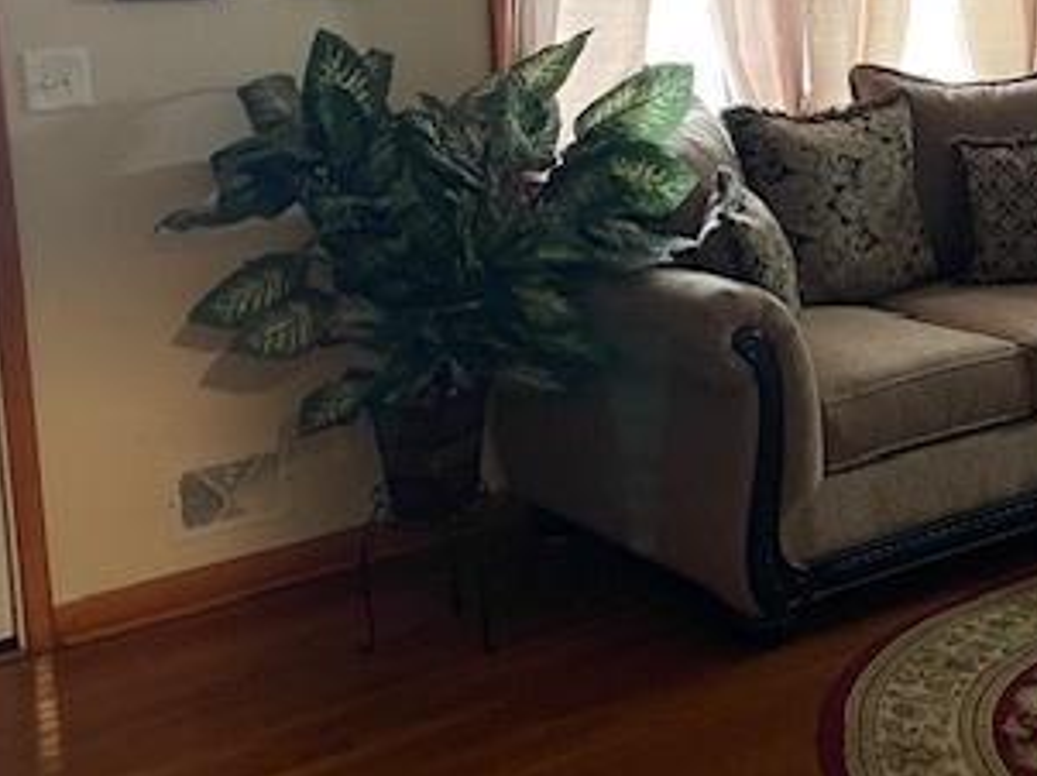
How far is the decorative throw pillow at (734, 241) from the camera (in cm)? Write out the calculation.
Endpoints: (682, 256), (802, 303)
True size ≈ 27.0 cm
Size in pixels = sqrt((802 - 682)^2 + (303 - 256)^2) = 129 px
Focal length ≈ 1630 px
Distance from the camera = focal length * true size / size in pixels = 1630 * 27.0 / 129 = 341.2 cm
